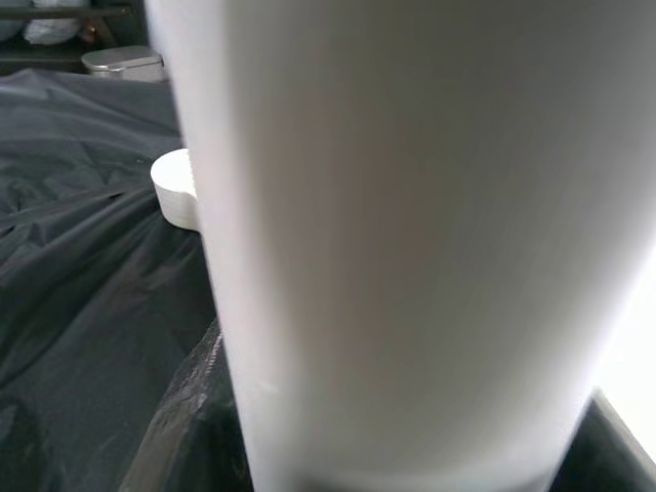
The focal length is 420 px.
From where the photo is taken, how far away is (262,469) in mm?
63

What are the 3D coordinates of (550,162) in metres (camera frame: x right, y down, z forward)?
(0.023, -0.008, 0.042)

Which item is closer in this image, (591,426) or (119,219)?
(591,426)

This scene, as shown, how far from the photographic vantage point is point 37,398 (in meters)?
0.150

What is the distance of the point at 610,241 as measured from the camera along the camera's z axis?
0.049 meters

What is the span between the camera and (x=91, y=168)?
262mm

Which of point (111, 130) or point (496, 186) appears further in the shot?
point (111, 130)

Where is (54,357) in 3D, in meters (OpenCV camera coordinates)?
(-0.109, 0.046, 0.163)

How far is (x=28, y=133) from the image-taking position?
0.286 meters

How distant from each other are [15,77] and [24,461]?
1.098 ft

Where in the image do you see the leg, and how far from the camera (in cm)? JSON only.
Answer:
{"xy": [411, 247], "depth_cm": 4.6}

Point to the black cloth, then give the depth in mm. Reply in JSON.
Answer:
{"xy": [92, 255], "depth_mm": 201}

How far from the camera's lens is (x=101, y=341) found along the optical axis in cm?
16.9

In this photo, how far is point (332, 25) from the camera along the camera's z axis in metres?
0.037

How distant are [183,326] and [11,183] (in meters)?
0.157

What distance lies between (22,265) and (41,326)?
0.037m

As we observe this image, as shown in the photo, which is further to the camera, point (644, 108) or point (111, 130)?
point (111, 130)

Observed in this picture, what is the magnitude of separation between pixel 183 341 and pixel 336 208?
14.9 cm

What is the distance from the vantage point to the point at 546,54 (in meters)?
0.037
